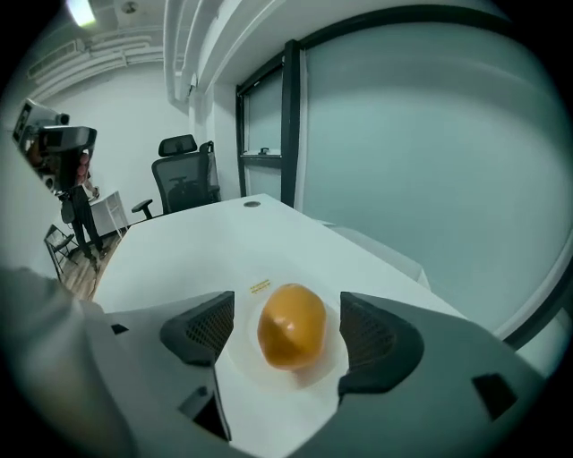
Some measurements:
The surface at (263, 186) to the surface at (326, 198), how far?
(A) 3658 mm
(B) 810 mm
(C) 1721 mm
Answer: (B)
Which one's nearer, the surface at (326, 198) or the surface at (380, 153)?
(A) the surface at (326, 198)
(B) the surface at (380, 153)
Answer: (B)
Could you figure out which of the surface at (273, 283) and the surface at (230, 136) is farther away?
(A) the surface at (230, 136)
(B) the surface at (273, 283)
Answer: (A)
